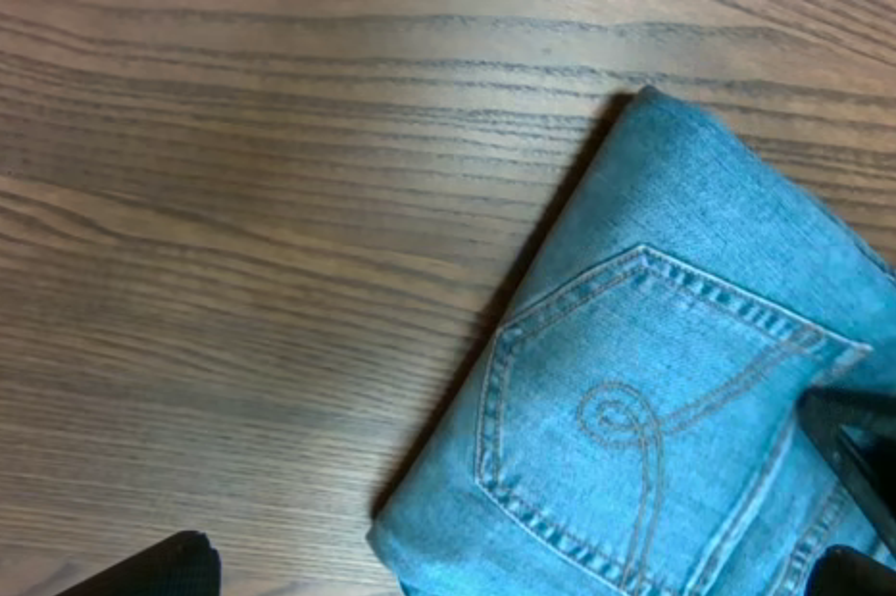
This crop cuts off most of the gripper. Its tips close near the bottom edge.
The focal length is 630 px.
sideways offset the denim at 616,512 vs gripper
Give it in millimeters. Something like 40 millimeters to the right.
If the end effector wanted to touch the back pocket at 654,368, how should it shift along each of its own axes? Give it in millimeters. Go 52 millimeters to the right, 38 millimeters down and 137 millimeters forward.
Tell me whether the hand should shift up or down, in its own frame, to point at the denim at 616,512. In the gripper's own frame, pointing straight at the denim at 616,512 requires the gripper to move down.
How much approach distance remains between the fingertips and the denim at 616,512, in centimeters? Estimated 12.4 centimeters.
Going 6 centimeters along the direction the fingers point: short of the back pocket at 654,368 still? Yes
